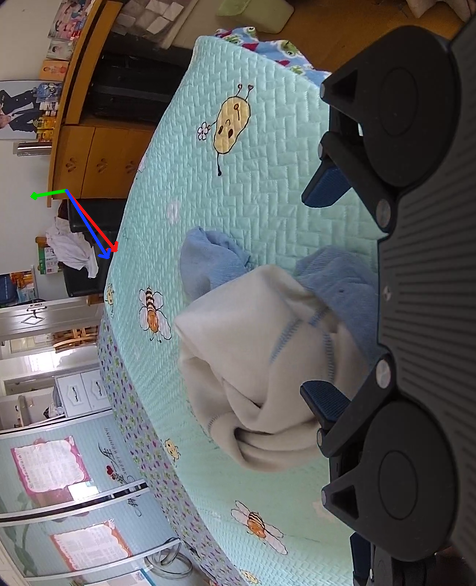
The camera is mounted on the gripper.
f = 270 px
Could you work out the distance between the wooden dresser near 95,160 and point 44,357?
120.3 inches.
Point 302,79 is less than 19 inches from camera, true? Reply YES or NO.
YES.
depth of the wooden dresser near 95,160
39.3 inches.
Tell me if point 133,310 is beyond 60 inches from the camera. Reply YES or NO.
NO.
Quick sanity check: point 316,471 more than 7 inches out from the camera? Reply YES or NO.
YES.
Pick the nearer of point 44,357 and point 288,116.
Point 288,116.
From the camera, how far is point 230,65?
11.7 inches.
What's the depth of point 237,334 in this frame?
7.8 inches.
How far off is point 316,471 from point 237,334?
9.9 inches.
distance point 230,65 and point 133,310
24.8 inches.
